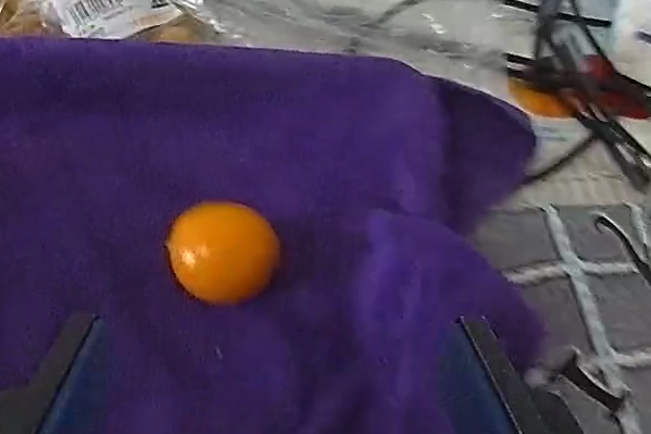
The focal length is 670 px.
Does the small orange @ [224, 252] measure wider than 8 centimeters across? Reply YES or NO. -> NO.
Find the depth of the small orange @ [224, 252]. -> 20.5 centimeters.
